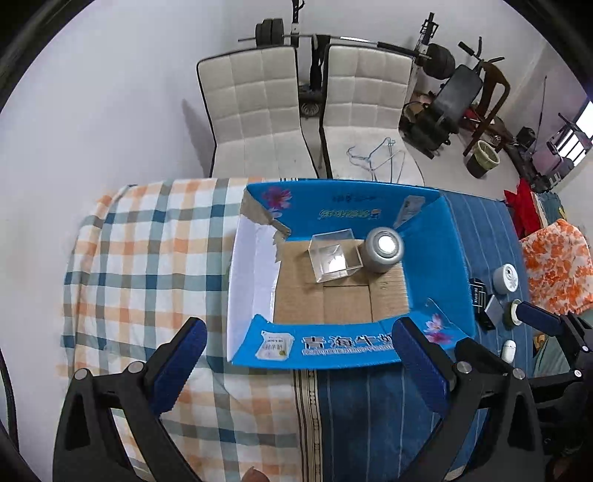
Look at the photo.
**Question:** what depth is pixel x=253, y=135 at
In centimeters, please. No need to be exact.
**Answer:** 93 cm

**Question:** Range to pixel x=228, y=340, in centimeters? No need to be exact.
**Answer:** 25 cm

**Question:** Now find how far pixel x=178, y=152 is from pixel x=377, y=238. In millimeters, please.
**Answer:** 941 mm

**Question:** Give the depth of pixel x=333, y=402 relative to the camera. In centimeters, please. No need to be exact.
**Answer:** 31 cm

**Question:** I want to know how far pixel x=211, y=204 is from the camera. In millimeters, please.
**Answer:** 442 mm

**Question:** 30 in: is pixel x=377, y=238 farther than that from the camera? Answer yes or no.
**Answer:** no

